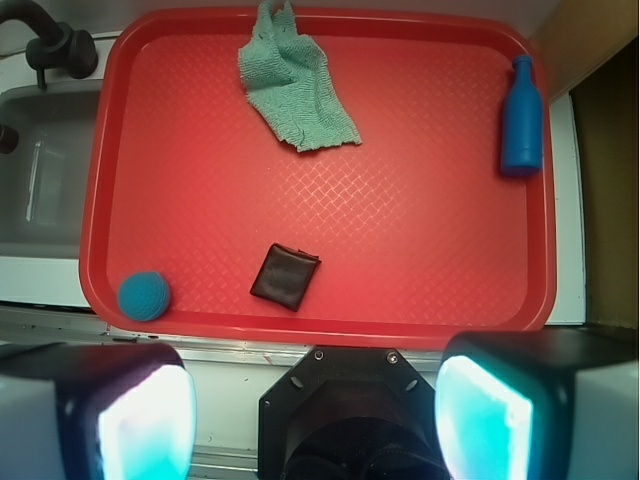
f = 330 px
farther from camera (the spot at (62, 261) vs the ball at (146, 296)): the spot at (62, 261)
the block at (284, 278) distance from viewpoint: 279 millimeters
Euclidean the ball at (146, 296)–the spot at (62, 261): 119 millimeters
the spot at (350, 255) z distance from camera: 293 millimeters
